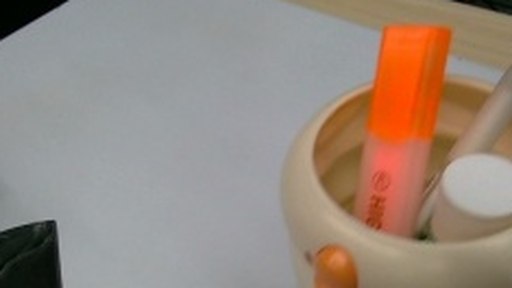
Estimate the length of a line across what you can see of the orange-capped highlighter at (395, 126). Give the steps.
True size ≈ 2.3 cm
Edges: (369, 122), (432, 133)
Apparent size = √((432 - 369)² + (133 - 122)²) = 64 px
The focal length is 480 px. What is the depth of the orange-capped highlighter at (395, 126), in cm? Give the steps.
Depth = focal length · true size / apparent size = 480 · 2.3 / 64 = 17.2 cm
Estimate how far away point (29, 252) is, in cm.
7.5
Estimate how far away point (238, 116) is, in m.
0.344
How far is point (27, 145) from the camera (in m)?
0.374
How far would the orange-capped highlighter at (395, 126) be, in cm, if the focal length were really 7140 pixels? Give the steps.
Depth = focal length · true size / apparent size = 7140 · 2.3 / 64 = 256.6 cm
